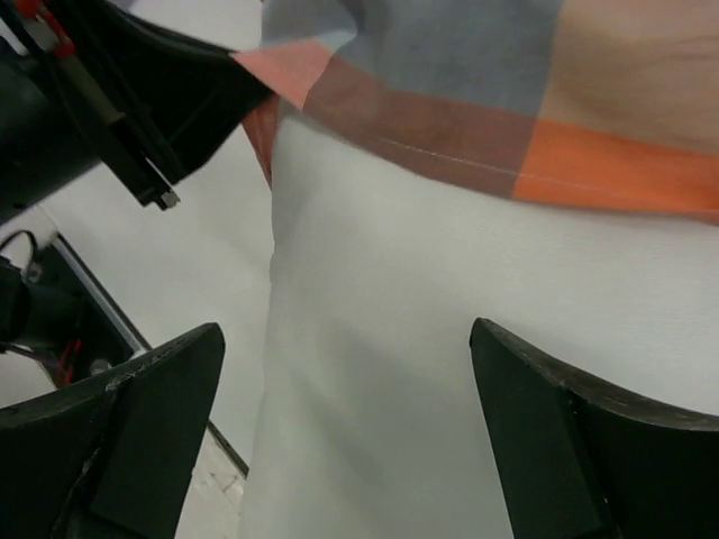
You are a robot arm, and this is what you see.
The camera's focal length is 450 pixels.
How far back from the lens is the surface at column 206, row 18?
0.558 m

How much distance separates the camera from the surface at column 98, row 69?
0.172 m

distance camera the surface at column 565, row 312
0.167 m

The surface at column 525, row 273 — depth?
0.174 m

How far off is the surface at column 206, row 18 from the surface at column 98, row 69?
0.465 m

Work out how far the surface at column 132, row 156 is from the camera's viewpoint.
0.195 m

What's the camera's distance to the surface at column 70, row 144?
0.185 m

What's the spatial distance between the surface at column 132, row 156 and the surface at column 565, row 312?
0.193 m

